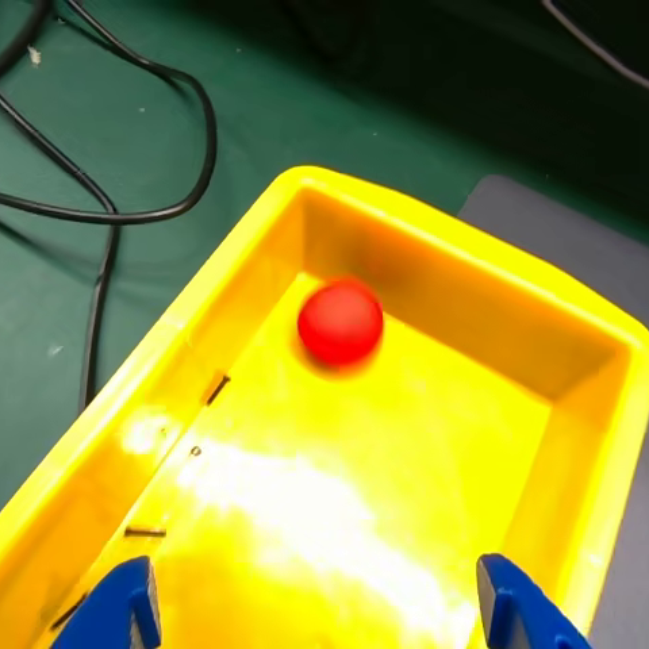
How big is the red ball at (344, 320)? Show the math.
Actual span ~ 3.7 cm
Edges: (305, 347), (376, 300)
Apparent span = sqrt((376 - 305)**2 + (347 - 300)**2) = 85 px
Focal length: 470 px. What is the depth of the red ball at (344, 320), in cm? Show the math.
Depth = focal length * actual span / apparent span = 470 * 3.7 / 85 = 20.5 cm
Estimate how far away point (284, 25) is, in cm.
28.3
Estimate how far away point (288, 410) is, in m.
0.204
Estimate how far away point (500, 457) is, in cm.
20.2
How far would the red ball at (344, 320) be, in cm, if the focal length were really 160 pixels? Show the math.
Depth = focal length * actual span / apparent span = 160 * 3.7 / 85 = 7.0 cm
